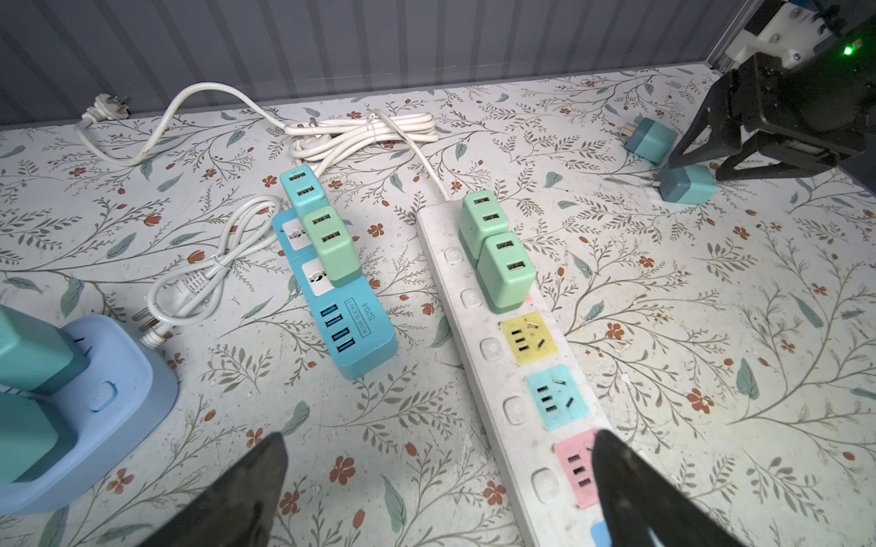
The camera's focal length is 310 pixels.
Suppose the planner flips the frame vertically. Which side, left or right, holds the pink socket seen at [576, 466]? Right.
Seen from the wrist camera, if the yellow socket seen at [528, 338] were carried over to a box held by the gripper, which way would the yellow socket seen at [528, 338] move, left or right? Left.
